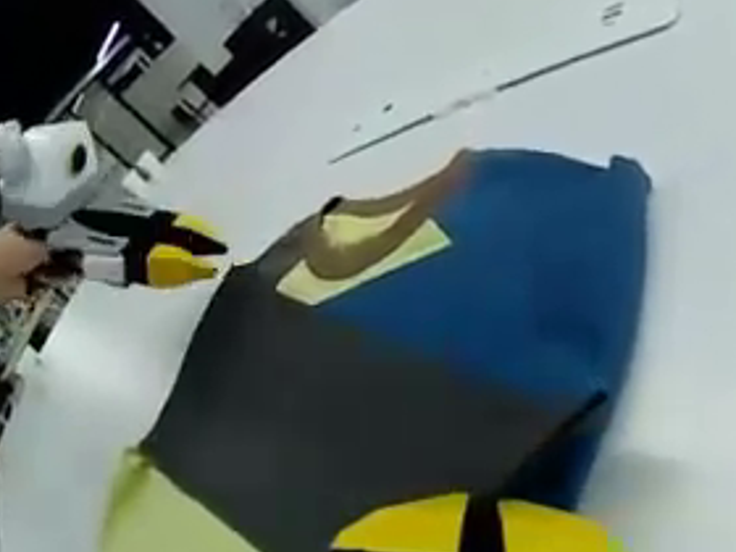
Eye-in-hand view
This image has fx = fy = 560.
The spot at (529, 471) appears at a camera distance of 5.3 inches.
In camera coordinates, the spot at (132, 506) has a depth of 13.3 inches.
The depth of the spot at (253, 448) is 9.8 inches.
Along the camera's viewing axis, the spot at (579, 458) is 5.3 inches out.
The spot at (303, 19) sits 101.1 inches from the camera.
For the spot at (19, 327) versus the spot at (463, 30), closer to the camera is the spot at (463, 30).
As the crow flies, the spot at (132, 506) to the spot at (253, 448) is 6.4 inches.
